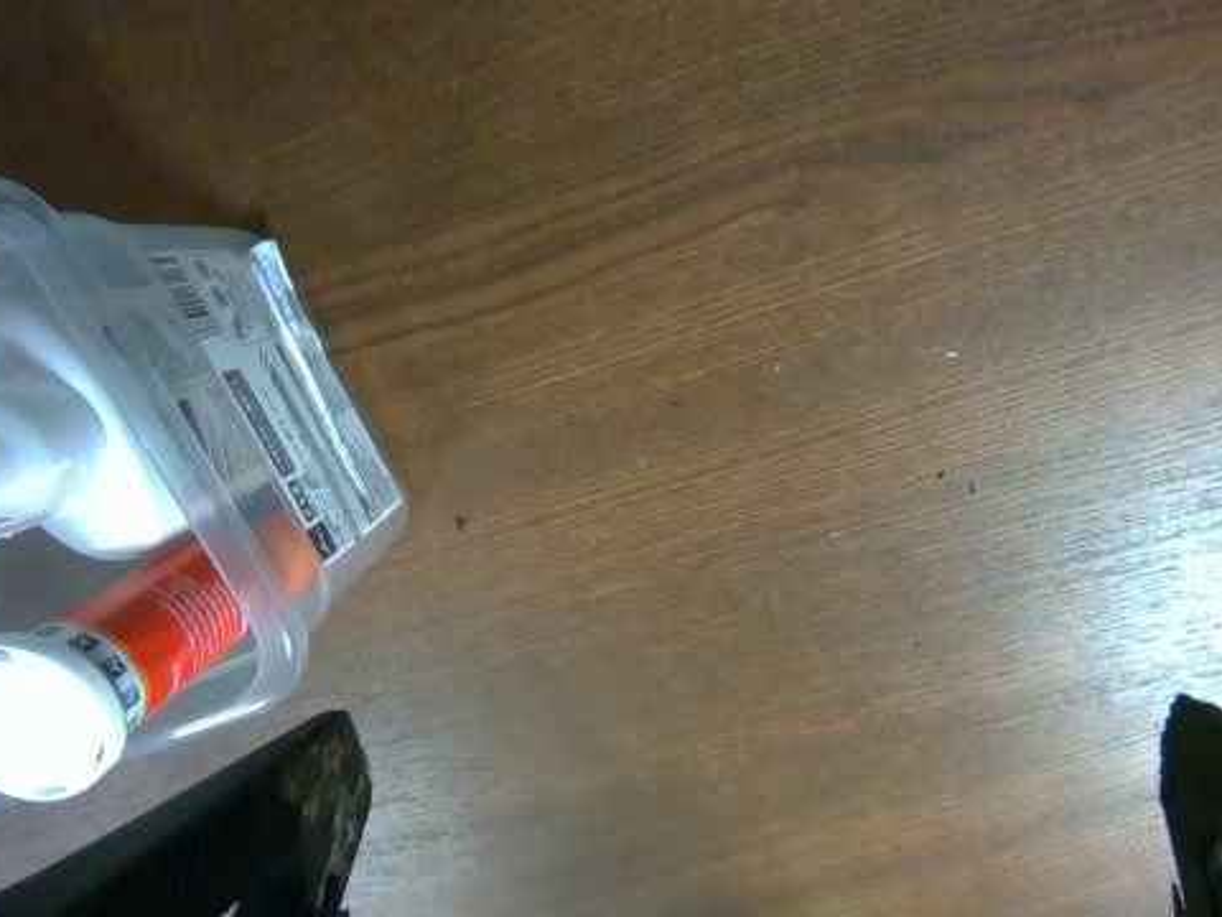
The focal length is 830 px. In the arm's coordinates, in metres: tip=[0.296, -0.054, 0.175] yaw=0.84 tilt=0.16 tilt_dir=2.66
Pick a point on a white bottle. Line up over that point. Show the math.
White bottle: at (34, 459)
Going straight down, the gripper lands at: (757, 411)
Gap right in the image ~ -0.145 m
Gap up in the image ~ 0.012 m (measured in the arm's xy plane; from this camera angle, the point appears below the landing spot)
Image right, in the arm's axes = (cos(yaw), sin(yaw)) = (cos(0.84), sin(0.84)) = (0.667, 0.745)
Image up, in the arm's axes = (-sin(yaw), cos(yaw)) = (-0.745, 0.667)
Move = gap right * image right + gap up * image up = -0.145 * (0.667, 0.745) + 0.012 * (-0.745, 0.667) = (-0.106, -0.100) m
Goal = tip + move = (0.296, -0.054) + (-0.106, -0.100) = (0.190, -0.154) m
Distance to move = sqrt((-0.106)**2 + (-0.100)**2) = 0.146 m
Lined up to begin with (within 0.02 m)? 0.146 >= 0.02, so no
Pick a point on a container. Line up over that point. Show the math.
Container: at (164, 304)
Going straight down, the gripper lands at: (757, 411)
Gap right in the image ~ -0.143 m
Gap up in the image ~ 0.040 m
Image right, in the arm's axes = (cos(yaw), sin(yaw)) = (cos(0.84), sin(0.84)) = (0.667, 0.745)
Image up, in the arm's axes = (-sin(yaw), cos(yaw)) = (-0.745, 0.667)
Move = gap right * image right + gap up * image up = -0.143 * (0.667, 0.745) + 0.040 * (-0.745, 0.667) = (-0.125, -0.080) m
Goal = tip + move = (0.296, -0.054) + (-0.125, -0.080) = (0.171, -0.134) m
Distance to move = sqrt((-0.125)**2 + (-0.080)**2) = 0.148 m
Lined up to begin with (within 0.02 m)? 0.148 >= 0.02, so no
